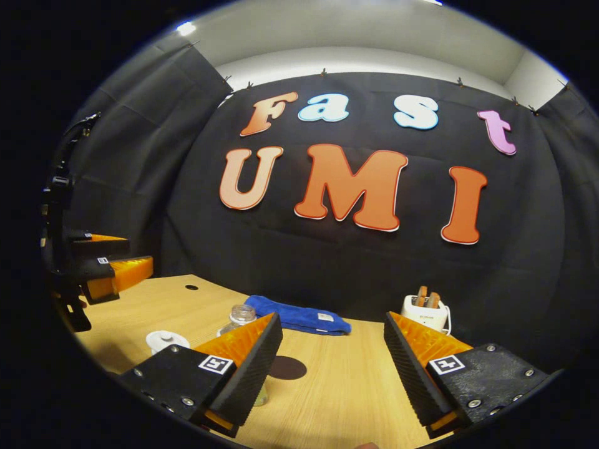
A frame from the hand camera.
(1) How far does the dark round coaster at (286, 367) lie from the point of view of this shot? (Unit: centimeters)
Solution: Around 31.2 cm.
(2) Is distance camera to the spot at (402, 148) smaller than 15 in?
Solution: no
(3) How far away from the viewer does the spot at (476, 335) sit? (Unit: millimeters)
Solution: I'd estimate 383 mm.
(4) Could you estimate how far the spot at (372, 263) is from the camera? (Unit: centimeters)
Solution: 58.3 cm from the camera.
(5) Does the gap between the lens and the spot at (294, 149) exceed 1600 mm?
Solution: no
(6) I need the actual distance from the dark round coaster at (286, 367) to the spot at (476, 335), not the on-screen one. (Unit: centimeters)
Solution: 66.9 cm or so.
